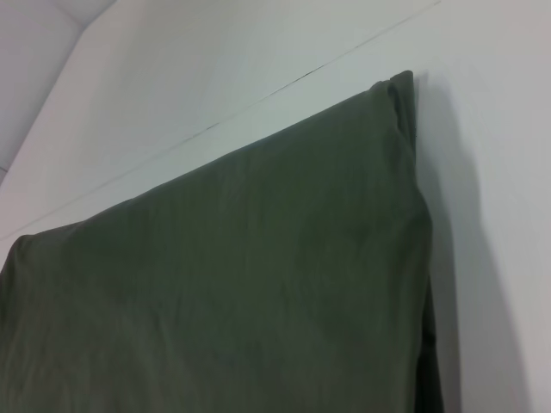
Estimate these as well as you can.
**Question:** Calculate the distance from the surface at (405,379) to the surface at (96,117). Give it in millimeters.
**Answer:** Approximately 687 millimeters.

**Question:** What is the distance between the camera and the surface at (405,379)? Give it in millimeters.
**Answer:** Approximately 223 millimeters.

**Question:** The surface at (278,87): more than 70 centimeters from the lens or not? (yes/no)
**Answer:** No.

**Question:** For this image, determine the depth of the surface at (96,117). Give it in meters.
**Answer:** Approximately 0.788 meters.

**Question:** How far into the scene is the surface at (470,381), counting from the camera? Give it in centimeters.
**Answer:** Approximately 20.9 centimeters.

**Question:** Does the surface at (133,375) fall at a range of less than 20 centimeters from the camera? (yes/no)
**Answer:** No.

